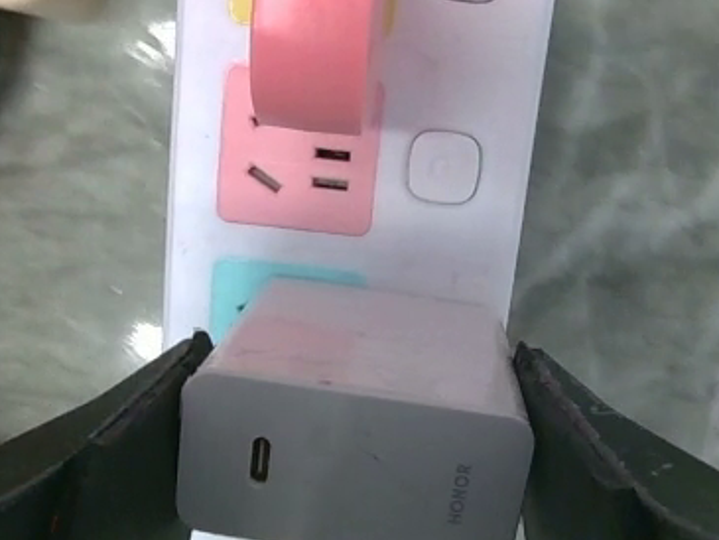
Depth to the white power strip @ <509, 87>, please. Give it in centimetres. Tell me briefly. Around 15.8 centimetres.
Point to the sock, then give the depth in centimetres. I can't spot any sock.
distance camera pixel <479, 353>
Give it in centimetres. Tell me briefly. 13.8 centimetres from the camera.
Can the camera see the grey charger block right now? Yes
